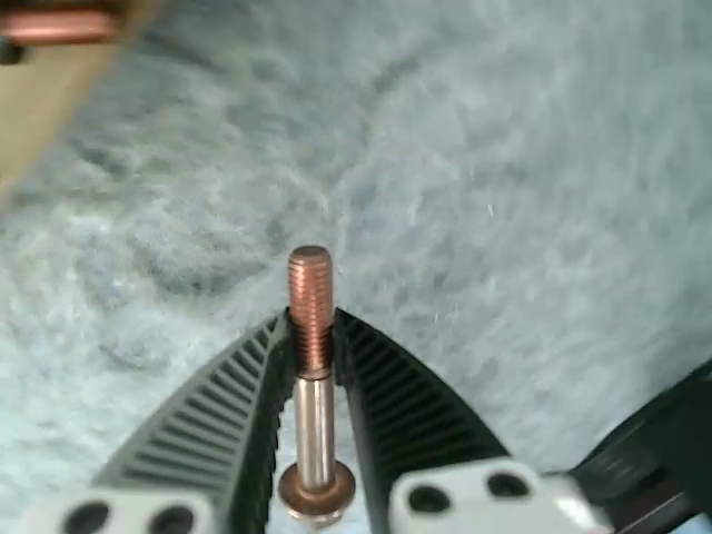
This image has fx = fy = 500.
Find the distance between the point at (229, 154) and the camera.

15.1 cm

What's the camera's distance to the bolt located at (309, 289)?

11.7 cm

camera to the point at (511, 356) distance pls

20.9 cm

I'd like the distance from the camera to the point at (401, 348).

11.3 cm

